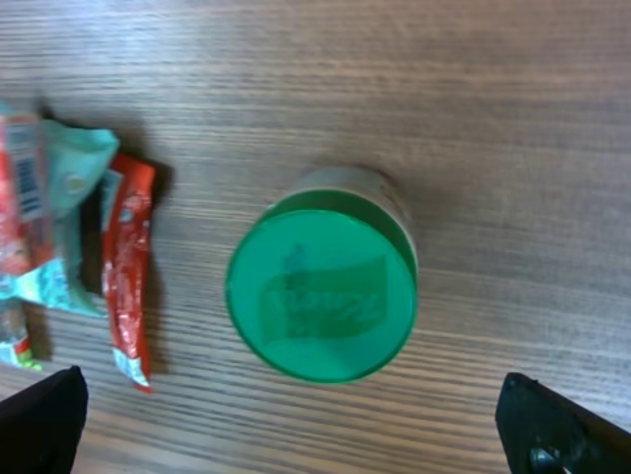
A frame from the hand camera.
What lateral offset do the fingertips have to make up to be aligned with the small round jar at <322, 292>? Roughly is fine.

Right by 1 cm.

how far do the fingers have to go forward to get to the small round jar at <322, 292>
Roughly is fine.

5 cm.

